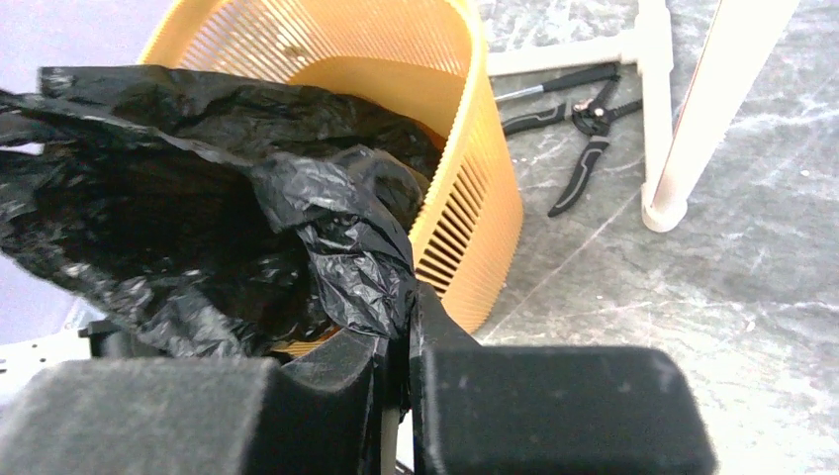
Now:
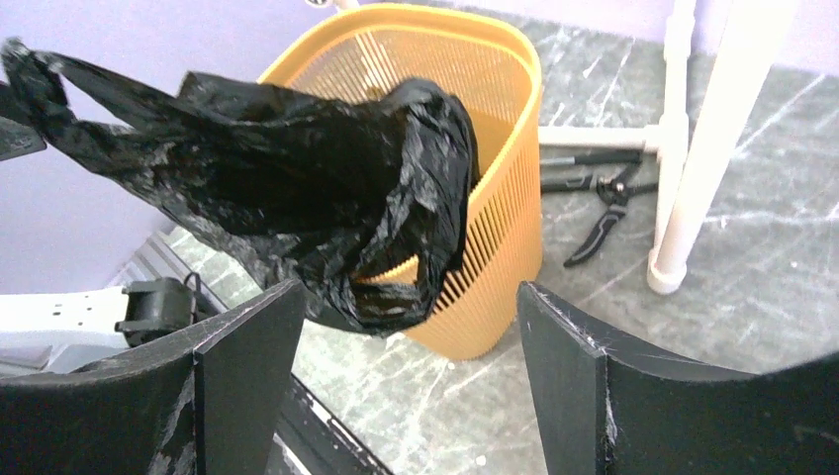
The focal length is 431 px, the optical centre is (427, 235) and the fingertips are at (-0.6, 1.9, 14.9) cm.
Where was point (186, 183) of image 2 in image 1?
[62, 230]
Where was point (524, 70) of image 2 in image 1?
[458, 14]
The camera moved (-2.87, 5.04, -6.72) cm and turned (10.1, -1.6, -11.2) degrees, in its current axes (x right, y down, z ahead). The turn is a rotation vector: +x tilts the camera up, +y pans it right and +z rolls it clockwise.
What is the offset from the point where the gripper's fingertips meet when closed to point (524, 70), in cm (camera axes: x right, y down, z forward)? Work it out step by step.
Match in image 1: (458, 14)
Lens distortion: small
With the camera's turn undone = (458, 14) rotated by (-10.1, 1.6, 11.2) degrees = (500, 112)
Shift in y = 112 − 70 = 42 px
Pixels from centre = 112 − 235 = -123 px
Depth = (focal length × move down − pixels from centre × move ahead) ÷ shift = (431 × 5.04 − (-123) × (-6.72)) ÷ 42 = (2172.24 − 826.56) ÷ 42 = 1345.68 ÷ 42 = 32.0 cm
Right of the camera = (x − centre x) × depth ÷ focal length = (524 − 427) × 32.0 ÷ 431 = 7.2 cm
Down from the camera = (y − centre y) × depth ÷ focal length = (70 − 235) × 32.0 ÷ 431 = -12.3 cm
From the fingertips = (right, down, depth) − fingertips = (7.2, -12.3, 32.0) − (-0.6, 1.9, 14.9) = (7.8, -14.2, 17.1) cm
If I closed now, would that point be between the fingertips? no
